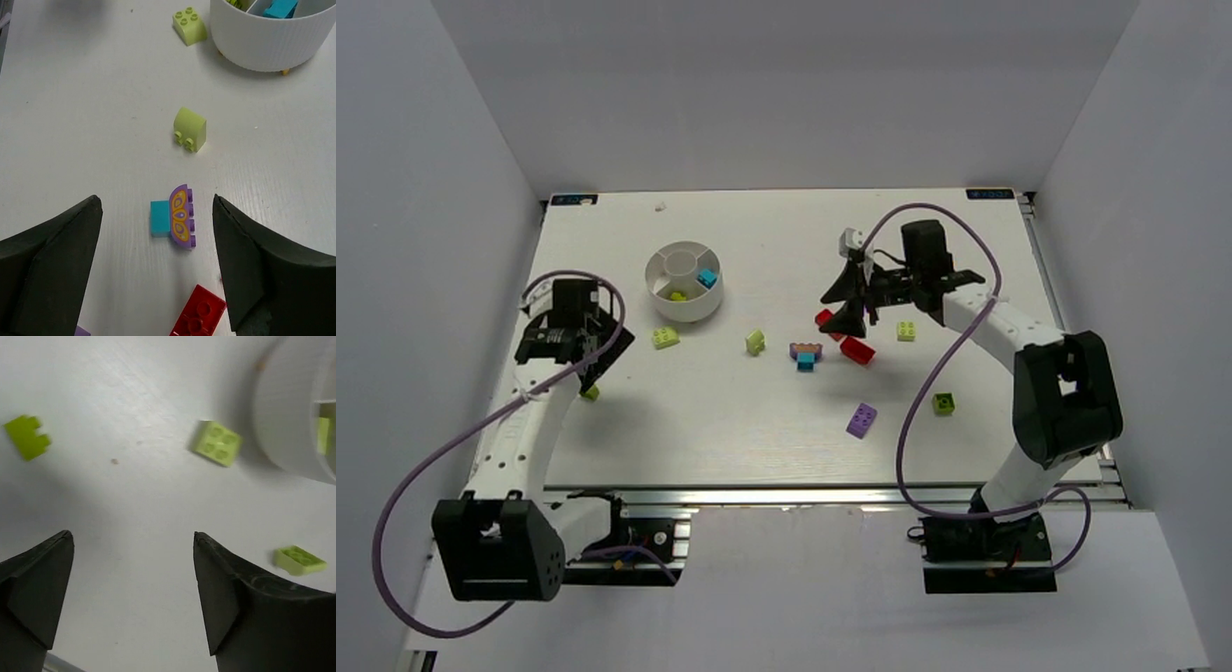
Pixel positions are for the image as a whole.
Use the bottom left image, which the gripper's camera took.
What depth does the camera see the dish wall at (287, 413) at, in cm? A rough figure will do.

23 centimeters or so.

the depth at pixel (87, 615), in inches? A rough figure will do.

Approximately 12 inches.

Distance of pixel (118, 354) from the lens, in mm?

236 millimeters from the camera.

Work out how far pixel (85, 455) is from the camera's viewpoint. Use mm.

Roughly 251 millimeters.

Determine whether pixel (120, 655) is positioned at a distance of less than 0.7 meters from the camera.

yes

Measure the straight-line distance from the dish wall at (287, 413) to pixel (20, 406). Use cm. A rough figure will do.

About 22 centimeters.

